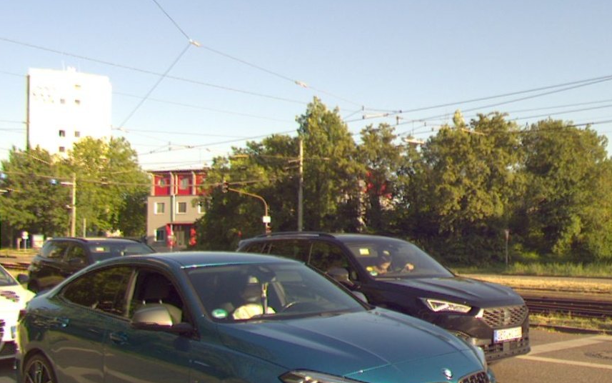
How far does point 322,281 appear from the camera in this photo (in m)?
5.73

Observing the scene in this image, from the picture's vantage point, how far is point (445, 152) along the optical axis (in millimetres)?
60079

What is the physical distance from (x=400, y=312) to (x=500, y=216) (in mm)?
45842

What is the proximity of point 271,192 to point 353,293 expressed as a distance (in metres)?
63.2

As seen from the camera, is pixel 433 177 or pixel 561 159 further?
pixel 433 177

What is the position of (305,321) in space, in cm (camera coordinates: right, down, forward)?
(0, 82, 465)

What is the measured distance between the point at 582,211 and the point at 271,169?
32.5m

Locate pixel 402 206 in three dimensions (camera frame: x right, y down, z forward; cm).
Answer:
(789, 111, 5784)

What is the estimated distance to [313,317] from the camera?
4779mm

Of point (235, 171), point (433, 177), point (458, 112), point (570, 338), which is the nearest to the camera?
point (570, 338)

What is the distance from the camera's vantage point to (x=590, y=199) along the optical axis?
51.2 meters

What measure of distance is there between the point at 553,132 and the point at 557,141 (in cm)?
234

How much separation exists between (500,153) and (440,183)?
5.03m

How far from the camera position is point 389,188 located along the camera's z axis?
206ft

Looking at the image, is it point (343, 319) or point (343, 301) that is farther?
point (343, 301)

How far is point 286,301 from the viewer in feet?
18.1

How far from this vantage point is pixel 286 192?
69426 millimetres

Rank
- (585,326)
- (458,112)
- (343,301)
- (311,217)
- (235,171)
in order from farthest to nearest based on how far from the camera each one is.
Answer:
(235,171) → (311,217) → (458,112) → (585,326) → (343,301)

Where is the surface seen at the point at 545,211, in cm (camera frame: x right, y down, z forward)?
(1740, 133, 4990)

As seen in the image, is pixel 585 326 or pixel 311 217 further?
pixel 311 217

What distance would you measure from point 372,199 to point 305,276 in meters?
56.0

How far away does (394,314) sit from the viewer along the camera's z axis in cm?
499

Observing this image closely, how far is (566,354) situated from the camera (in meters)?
9.36
